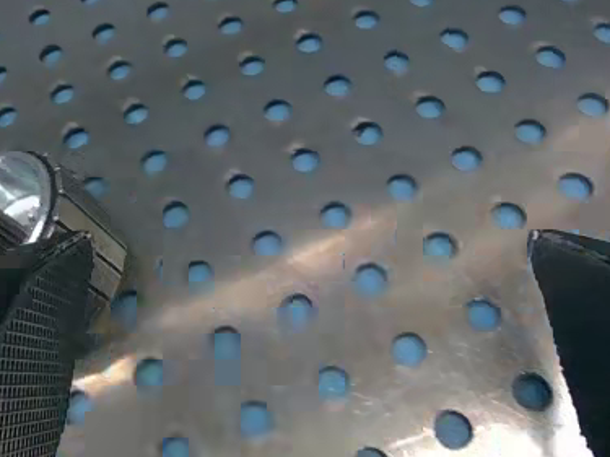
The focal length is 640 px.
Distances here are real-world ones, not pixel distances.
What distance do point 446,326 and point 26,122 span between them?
130 mm

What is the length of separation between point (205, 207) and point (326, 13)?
7.4cm

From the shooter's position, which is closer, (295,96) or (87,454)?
(87,454)

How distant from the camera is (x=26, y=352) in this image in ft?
0.245

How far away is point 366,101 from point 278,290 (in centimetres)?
6.0

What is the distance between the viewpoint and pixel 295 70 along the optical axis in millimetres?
184

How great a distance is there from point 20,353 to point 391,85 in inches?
5.19

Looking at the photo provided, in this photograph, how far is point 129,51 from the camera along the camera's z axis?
0.631 feet

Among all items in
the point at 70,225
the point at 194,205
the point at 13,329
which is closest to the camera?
the point at 13,329

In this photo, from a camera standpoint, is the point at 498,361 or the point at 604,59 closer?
the point at 498,361

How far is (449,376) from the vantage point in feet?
0.461

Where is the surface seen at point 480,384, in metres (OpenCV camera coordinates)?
(0.036, 0.032, 0.139)

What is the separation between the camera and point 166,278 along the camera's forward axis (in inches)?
6.14

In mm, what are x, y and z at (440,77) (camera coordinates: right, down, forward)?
(37, -42, 179)

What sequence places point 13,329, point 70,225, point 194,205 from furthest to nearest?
point 194,205 → point 70,225 → point 13,329

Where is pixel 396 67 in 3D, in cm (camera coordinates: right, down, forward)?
(2.6, -4.6, 18.5)

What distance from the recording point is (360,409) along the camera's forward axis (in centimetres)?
13.9

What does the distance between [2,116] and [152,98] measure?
0.161 feet

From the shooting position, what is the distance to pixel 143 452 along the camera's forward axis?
0.138 m

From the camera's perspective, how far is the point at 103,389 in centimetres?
14.4

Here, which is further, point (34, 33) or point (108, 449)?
point (34, 33)

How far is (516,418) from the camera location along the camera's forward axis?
0.136 meters
